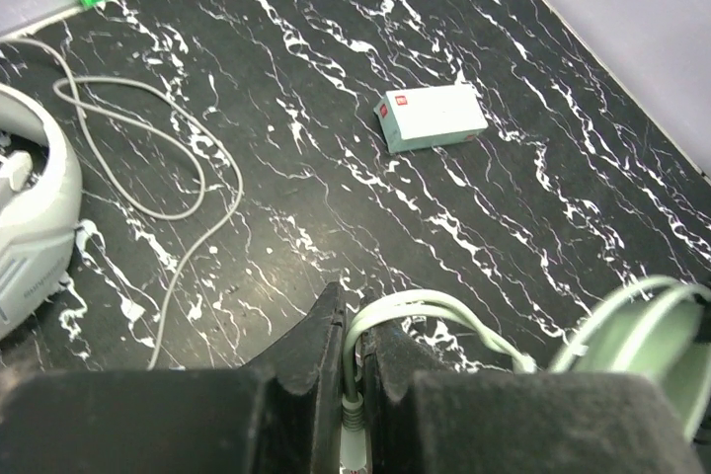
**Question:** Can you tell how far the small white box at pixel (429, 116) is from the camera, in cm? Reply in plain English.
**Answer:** The camera sees the small white box at pixel (429, 116) at a depth of 45.4cm.

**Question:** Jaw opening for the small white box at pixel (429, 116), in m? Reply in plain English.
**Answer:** The small white box at pixel (429, 116) is roughly 0.062m across.

